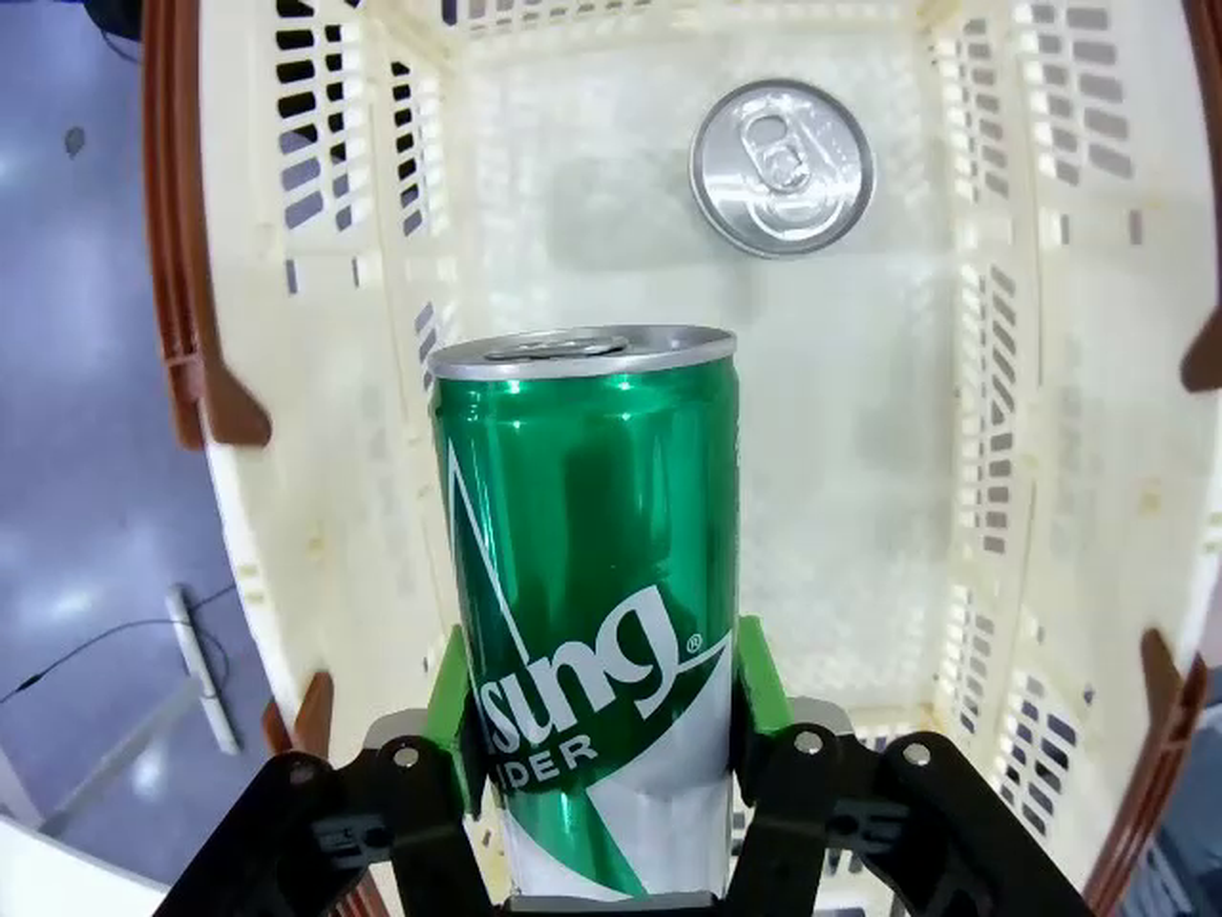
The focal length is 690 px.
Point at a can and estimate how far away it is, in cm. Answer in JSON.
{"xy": [587, 440], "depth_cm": 9.4}
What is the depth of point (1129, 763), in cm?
14.7
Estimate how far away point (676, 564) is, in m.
0.102
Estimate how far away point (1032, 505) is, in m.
0.226
